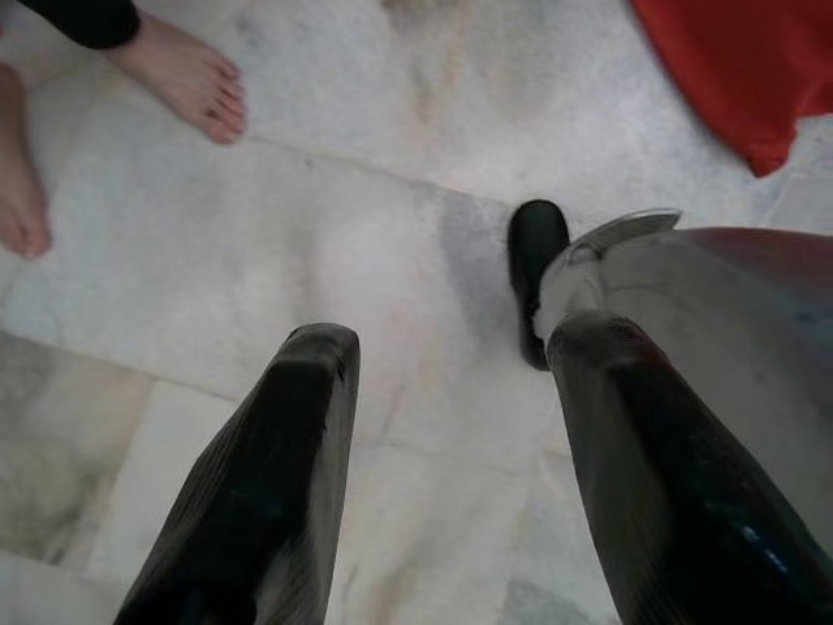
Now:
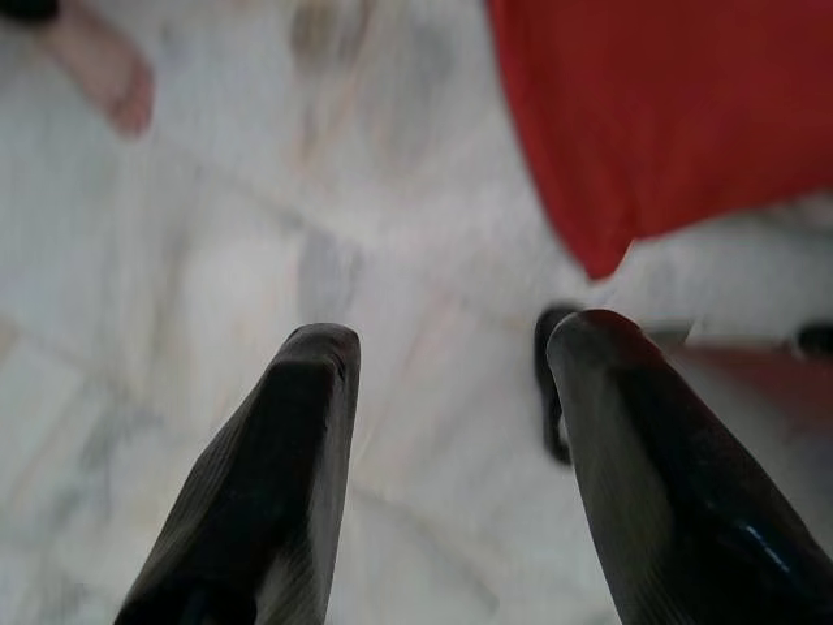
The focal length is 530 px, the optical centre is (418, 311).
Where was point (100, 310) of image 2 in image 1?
[233, 333]
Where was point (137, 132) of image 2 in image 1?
[233, 134]
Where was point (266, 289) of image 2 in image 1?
[408, 268]
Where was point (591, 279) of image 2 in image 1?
[758, 175]
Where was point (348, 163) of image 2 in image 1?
[469, 114]
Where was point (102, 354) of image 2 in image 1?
[245, 379]
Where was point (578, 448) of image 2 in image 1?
on the gripper
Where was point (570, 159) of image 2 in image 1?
[737, 41]
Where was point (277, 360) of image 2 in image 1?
on the gripper
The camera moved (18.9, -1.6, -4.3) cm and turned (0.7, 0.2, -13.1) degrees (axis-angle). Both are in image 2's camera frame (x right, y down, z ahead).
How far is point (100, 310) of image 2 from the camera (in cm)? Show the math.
Same point in image 1: (233, 333)
Lens distortion: small
Without the rotation = (233, 333) rotated by (-0.7, -0.2, 13.1) degrees = (230, 297)
Shift in x = 230 - 100 = 130 px
Pixels from centre = 230 - 418 = -188 px
Depth = (focal length × move right - pixels from centre × move ahead) / shift = (530 × 18.9 - (-188) × (-4.3)) / 130 = (10017 - 808.4) / 130 = 9208.6 / 130 = 70.8 cm
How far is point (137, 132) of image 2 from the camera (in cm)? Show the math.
Same point in image 1: (233, 134)
Lens distortion: small
Without the rotation = (233, 134) rotated by (-0.7, -0.2, 13.1) degrees = (276, 104)
Shift in x = 276 - 137 = 139 px
Pixels from centre = 276 - 418 = -142 px
Depth = (focal length × move right - pixels from centre × move ahead) / shift = (530 × 18.9 - (-142) × (-4.3)) / 139 = (10017 - 610.6) / 139 = 9406.4 / 139 = 67.7 cm
